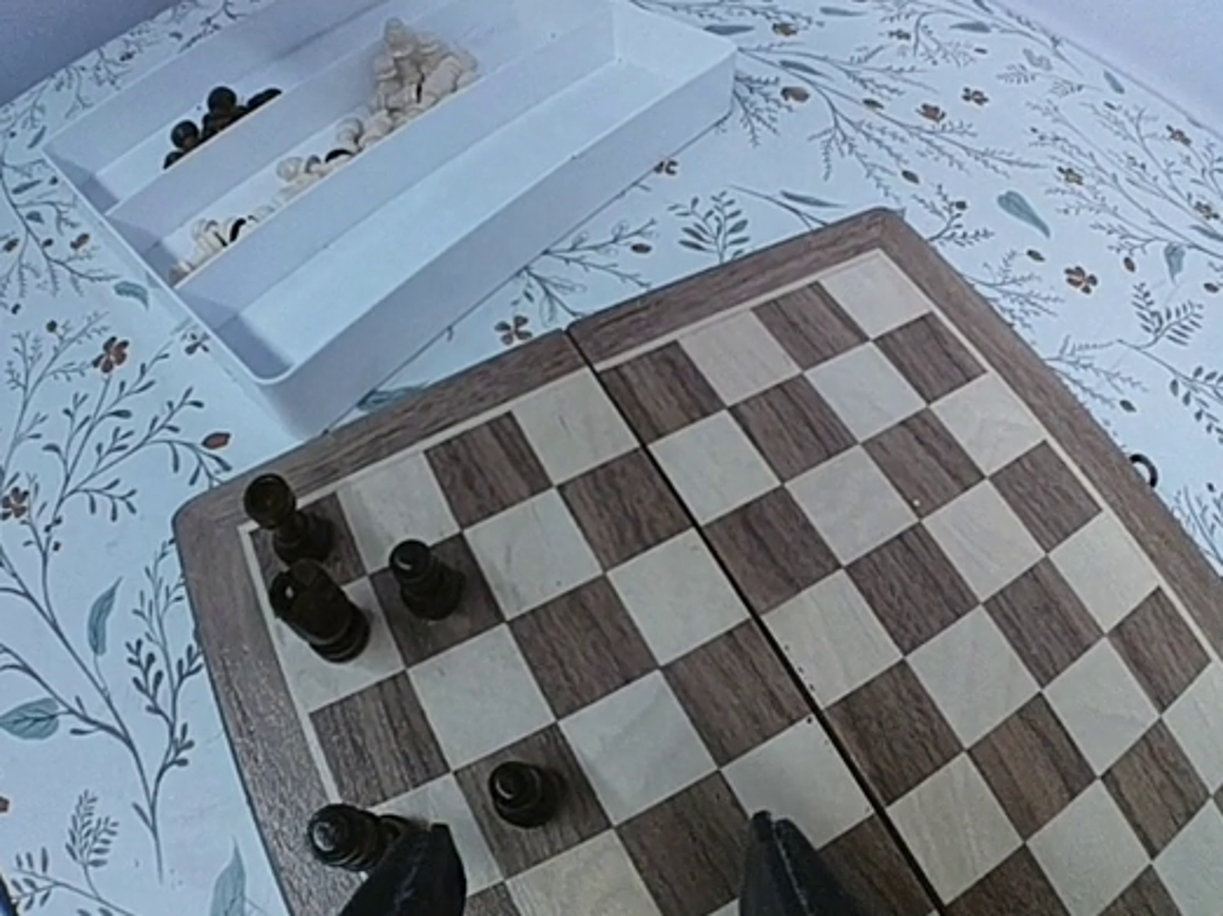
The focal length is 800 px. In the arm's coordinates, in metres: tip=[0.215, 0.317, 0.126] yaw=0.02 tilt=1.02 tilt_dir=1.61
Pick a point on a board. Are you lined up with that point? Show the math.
Board: at (889, 481)
Going straight down, the gripper lands at: (611, 886)
Error right in the image ≈ 0.086 m
Error up in the image ≈ 0.107 m
Image right, in the arm's axes = (cos(yaw), sin(yaw)) = (cos(0.02), sin(0.02)) = (1.000, 0.020)
Image up, in the arm's axes = (-sin(yaw), cos(yaw)) = (-0.020, 1.000)
Move = error right · image right + error up · image up = 0.086 · (1.000, 0.020) + 0.107 · (-0.020, 1.000) = (0.084, 0.109) m
New position = tip + move = (0.215, 0.317) + (0.084, 0.109) = (0.299, 0.426) m
Distance to move = √(0.084² + 0.109²) = 0.138 m
Lined up (within 0.02 m)? 0.138 ≥ 0.02, so no
